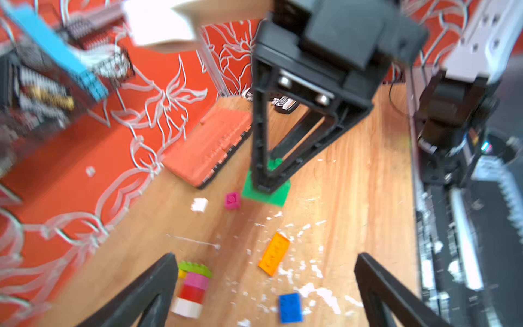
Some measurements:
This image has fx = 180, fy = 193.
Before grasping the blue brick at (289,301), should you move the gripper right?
yes

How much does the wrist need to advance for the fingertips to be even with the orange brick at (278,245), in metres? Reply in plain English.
Counting only the direction the gripper points, the orange brick at (278,245) is ahead of the jaw tips by 0.177 m.

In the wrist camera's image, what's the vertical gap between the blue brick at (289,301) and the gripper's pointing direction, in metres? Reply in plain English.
In the wrist camera image, the vertical offset of the blue brick at (289,301) from the gripper's pointing line is 0.227 m down.

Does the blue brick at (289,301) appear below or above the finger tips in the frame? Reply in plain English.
In the frame, the blue brick at (289,301) is below the finger tips.

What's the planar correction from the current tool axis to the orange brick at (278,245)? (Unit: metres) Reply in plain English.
To center the orange brick at (278,245) on the tool axis, the gripper moves 0.027 m right and 0.208 m down.

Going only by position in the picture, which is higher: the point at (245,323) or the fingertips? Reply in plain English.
The fingertips are higher in the picture.

